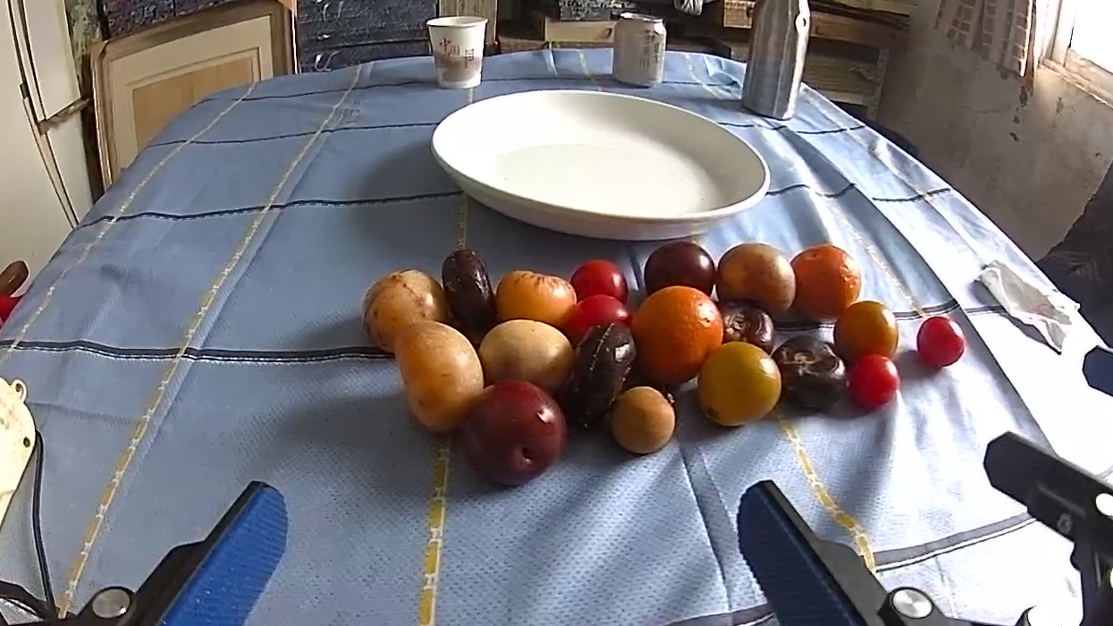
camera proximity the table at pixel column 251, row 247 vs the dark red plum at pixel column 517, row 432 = dark red plum
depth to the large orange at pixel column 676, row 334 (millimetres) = 231
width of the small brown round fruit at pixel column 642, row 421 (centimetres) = 2.7
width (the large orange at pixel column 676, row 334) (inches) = 1.5
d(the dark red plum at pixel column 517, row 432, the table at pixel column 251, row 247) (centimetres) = 25.6
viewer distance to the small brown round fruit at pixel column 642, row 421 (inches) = 8.4
